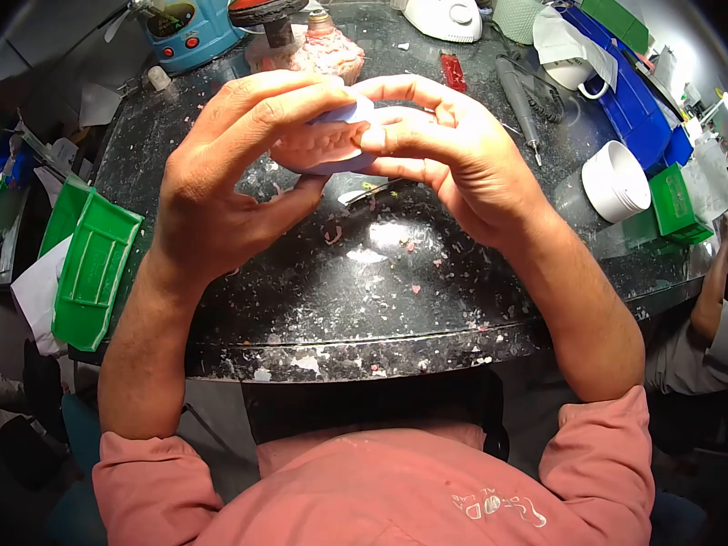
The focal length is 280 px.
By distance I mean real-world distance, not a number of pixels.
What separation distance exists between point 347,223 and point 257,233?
0.112 m

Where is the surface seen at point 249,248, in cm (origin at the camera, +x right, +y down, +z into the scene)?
(-6.7, -1.5, 15.5)

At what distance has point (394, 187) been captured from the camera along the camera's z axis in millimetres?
254

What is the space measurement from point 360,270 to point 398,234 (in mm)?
47

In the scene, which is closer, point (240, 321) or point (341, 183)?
point (240, 321)

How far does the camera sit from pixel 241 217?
137 millimetres

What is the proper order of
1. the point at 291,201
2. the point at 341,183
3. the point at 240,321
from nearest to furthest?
the point at 291,201 < the point at 240,321 < the point at 341,183

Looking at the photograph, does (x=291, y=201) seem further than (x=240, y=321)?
No

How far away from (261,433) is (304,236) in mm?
387

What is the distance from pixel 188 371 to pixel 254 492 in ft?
0.463

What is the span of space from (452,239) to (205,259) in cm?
20.1

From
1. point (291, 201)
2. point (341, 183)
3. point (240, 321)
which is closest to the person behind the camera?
point (291, 201)

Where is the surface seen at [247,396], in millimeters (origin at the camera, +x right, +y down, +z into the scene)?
(-216, 230, 456)

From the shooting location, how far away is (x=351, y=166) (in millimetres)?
164

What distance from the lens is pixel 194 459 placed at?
0.199 metres

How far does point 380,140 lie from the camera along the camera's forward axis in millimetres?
143

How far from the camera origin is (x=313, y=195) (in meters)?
0.161

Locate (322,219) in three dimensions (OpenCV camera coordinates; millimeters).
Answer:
(-37, -48, 246)

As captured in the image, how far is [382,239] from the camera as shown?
0.244 metres

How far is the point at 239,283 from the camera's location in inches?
9.26

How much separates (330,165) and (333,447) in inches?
12.44

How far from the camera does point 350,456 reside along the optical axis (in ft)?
0.896
